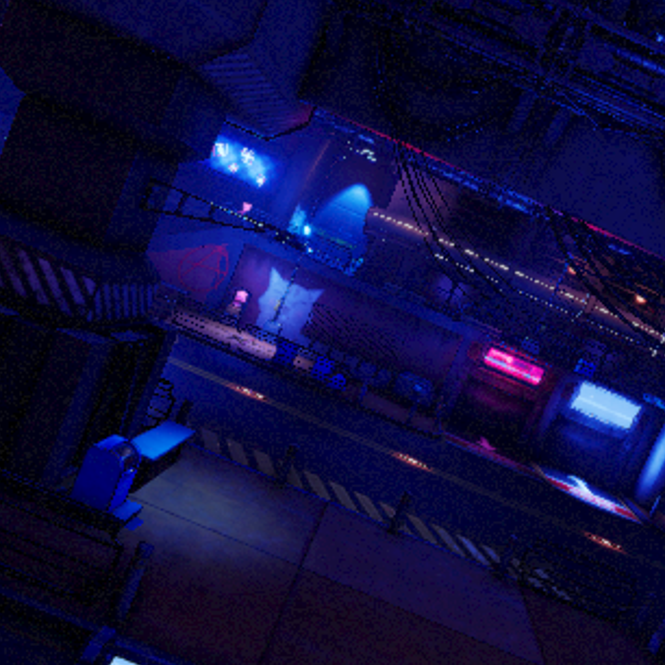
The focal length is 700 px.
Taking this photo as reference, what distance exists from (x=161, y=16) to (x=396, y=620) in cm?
1056

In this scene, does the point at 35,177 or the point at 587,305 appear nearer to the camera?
the point at 35,177

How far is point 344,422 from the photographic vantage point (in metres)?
26.1

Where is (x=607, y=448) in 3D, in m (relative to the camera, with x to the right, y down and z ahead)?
(14.64, 6.18, 35.11)

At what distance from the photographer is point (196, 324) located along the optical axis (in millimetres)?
30663

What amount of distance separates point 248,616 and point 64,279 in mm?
6282

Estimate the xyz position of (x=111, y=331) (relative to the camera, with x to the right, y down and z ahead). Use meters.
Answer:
(-3.92, 0.00, 13.32)

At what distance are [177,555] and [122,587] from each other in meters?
2.33

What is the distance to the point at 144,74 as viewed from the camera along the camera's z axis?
1191 centimetres

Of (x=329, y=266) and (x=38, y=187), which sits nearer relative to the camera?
(x=38, y=187)

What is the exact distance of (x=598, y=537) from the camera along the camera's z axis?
2397cm

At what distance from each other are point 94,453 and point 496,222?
3287 centimetres

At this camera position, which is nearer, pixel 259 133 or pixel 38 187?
pixel 38 187

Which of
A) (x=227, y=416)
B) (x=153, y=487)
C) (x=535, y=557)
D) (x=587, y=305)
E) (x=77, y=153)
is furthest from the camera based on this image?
(x=587, y=305)

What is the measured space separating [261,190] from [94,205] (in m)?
36.8

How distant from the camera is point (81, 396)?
1207 cm

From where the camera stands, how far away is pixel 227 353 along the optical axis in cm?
3003

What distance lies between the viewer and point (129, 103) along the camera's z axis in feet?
39.3

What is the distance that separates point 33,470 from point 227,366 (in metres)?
15.9

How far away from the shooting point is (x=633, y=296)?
39757mm

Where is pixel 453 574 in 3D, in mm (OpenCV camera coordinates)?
(2742, 5415, 15159)

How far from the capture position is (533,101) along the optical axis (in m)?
13.8

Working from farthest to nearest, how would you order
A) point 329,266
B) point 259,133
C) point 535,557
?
1. point 329,266
2. point 535,557
3. point 259,133
